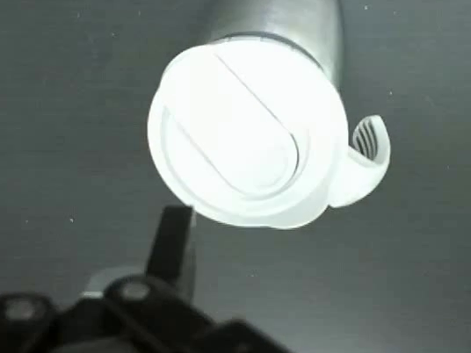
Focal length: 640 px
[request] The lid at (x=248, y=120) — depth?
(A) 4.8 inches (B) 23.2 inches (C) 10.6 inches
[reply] C
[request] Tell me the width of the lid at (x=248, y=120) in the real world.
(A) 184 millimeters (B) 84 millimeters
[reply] B
